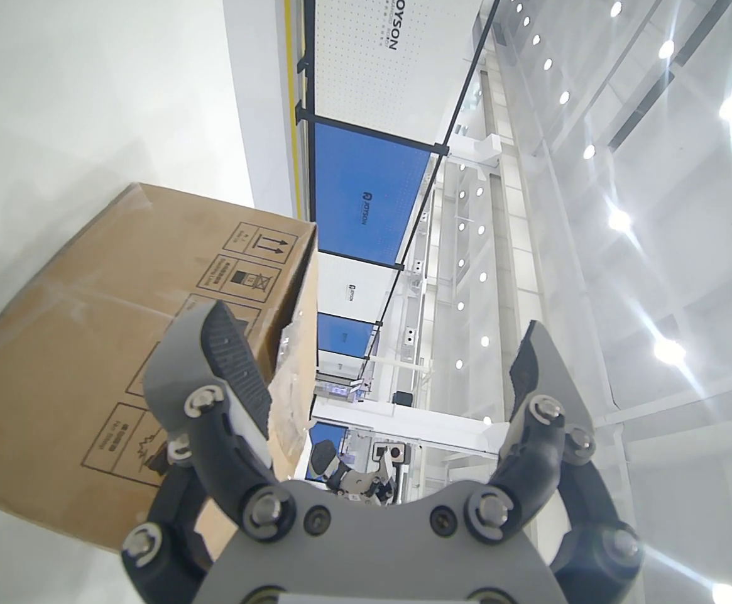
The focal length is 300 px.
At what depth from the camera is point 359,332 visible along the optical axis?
4.802 meters

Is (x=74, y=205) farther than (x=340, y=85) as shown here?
No

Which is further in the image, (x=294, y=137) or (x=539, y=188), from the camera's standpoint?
(x=539, y=188)

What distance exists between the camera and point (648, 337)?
480.0 cm

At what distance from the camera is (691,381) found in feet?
12.791

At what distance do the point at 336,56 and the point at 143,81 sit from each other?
85.88 inches

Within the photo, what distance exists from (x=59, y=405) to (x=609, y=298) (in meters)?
7.697

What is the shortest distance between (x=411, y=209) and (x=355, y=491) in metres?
2.626

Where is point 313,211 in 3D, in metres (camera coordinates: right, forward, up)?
(-0.518, 3.012, 0.899)

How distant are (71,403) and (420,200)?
2768 millimetres

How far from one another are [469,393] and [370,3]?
8259 mm

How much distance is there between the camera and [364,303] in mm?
4116

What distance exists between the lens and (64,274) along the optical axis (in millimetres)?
199

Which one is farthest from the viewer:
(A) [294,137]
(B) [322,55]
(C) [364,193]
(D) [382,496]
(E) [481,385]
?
(E) [481,385]

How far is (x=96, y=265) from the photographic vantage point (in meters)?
0.206

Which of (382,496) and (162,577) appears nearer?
(162,577)

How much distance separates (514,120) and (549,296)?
5.431 metres

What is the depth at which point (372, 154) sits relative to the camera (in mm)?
2420

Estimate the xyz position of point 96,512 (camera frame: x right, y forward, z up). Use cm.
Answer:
(-12.5, 13.2, -9.7)

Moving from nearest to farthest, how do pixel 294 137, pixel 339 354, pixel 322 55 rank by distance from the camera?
pixel 322 55 < pixel 294 137 < pixel 339 354

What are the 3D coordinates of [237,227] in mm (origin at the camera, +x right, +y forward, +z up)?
(-101, 240, 58)

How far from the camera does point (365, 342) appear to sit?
16.579ft

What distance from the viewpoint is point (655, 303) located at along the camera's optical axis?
15.620 ft
